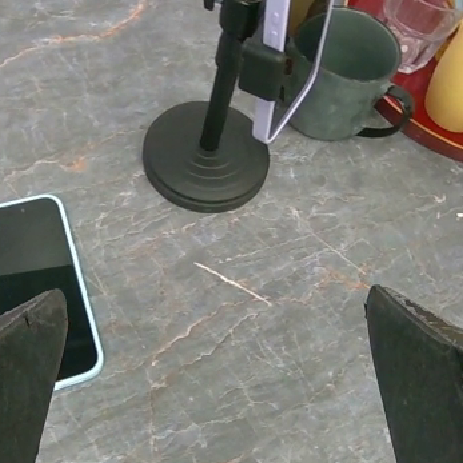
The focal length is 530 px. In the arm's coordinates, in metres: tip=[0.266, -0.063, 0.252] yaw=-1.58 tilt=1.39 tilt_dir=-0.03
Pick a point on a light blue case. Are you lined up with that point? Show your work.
Light blue case: pixel (82, 284)
Spot straight below the gripper: (169, 434)
Offset right in the image ≈ -0.070 m
Offset up in the image ≈ 0.100 m
Image right, in the arm's axes = (cos(yaw), sin(yaw)) = (cos(-1.58), sin(-1.58)) = (-0.009, -1.000)
Image up, in the arm's axes = (-sin(yaw), cos(yaw)) = (1.000, -0.009)
Move = offset right · image right + offset up · image up = -0.070 · (-0.009, -1.000) + 0.100 · (1.000, -0.009) = (0.101, 0.069) m
Goal = tip + move = (0.266, -0.063) + (0.101, 0.069) = (0.367, 0.006) m
Distance to move = √(0.101² + 0.069²) = 0.122 m
Lined up (within 0.02 m)? 0.122 ≥ 0.02, so no
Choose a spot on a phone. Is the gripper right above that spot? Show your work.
Phone: pixel (307, 15)
Spot straight below the gripper: (169, 434)
Offset right in the image ≈ 0.056 m
Offset up in the image ≈ 0.193 m
Image right, in the arm's axes = (cos(yaw), sin(yaw)) = (cos(-1.58), sin(-1.58)) = (-0.009, -1.000)
Image up, in the arm's axes = (-sin(yaw), cos(yaw)) = (1.000, -0.009)
Move = offset right · image right + offset up · image up = 0.056 · (-0.009, -1.000) + 0.193 · (1.000, -0.009) = (0.192, -0.058) m
Goal = tip + move = (0.266, -0.063) + (0.192, -0.058) = (0.458, -0.121) m
Distance to move = √(0.192² + (-0.058)²) = 0.201 m
Lined up (within 0.02 m)? 0.201 ≥ 0.02, so no
